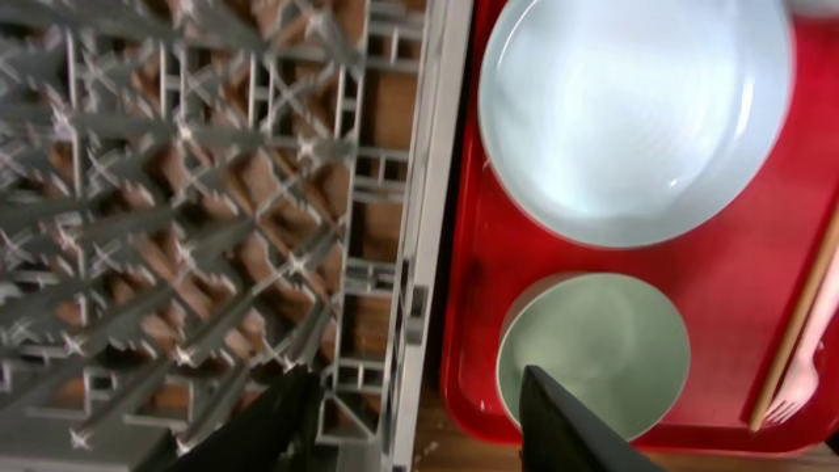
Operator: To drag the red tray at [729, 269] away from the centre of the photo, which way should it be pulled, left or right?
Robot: right
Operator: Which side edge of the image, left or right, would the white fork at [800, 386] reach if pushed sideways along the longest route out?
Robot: left
